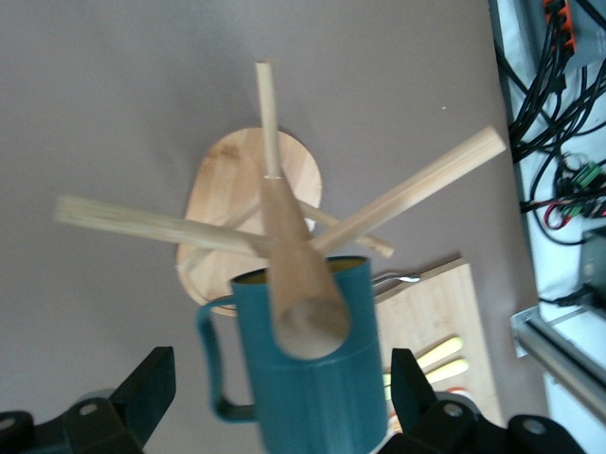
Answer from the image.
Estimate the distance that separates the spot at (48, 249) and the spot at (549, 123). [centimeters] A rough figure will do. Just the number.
57
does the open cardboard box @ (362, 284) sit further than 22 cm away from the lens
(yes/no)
Not visible
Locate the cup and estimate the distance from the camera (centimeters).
(311, 378), 14 cm
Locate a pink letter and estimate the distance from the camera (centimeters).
No pink letter visible
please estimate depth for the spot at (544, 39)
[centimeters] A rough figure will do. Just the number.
38
